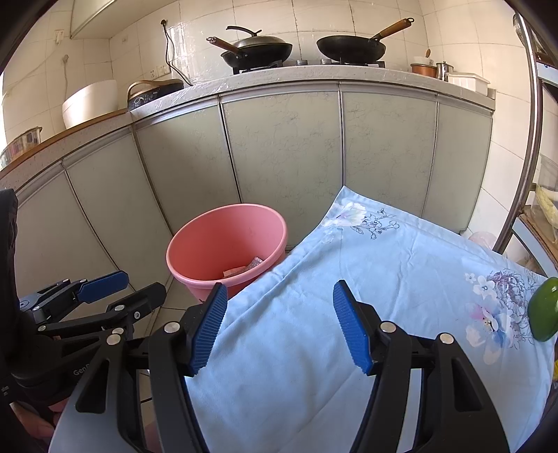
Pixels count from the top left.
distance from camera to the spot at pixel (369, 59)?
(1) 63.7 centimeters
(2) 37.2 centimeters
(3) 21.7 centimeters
(1) 63.7 centimeters
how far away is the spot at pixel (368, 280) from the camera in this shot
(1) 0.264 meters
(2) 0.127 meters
(1) 0.264 meters
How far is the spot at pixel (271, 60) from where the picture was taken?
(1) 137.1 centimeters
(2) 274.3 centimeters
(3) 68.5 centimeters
(3) 68.5 centimeters
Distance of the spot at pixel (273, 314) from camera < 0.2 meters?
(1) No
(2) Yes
(1) No
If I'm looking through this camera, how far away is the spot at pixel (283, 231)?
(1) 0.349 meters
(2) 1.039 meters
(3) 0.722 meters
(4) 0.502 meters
(1) 0.349 meters
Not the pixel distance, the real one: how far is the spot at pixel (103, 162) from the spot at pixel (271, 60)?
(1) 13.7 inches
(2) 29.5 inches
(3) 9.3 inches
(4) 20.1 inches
(2) 29.5 inches
